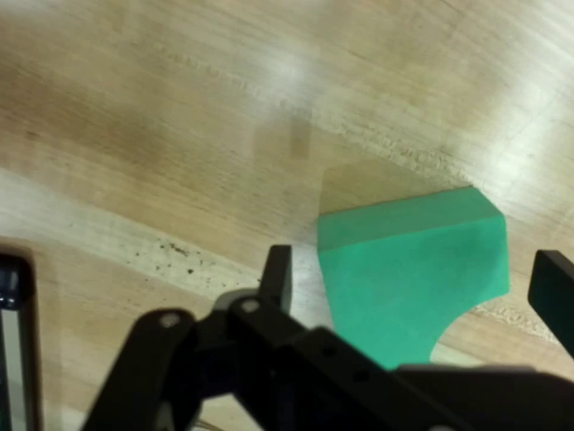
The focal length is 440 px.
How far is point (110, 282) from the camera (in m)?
0.223
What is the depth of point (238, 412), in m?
0.254
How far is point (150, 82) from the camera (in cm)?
18.5
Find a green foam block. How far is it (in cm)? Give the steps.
Position in the image: (413, 252)
Opposite edges: (327, 297), (507, 263)
Span in pixels = √((507 − 327)² + (297 − 263)²) = 183 px
Real span ≈ 7.4 cm
Depth = focal length × real span ÷ span in pixels = 440 × 7.4 ÷ 183 = 17.8 cm
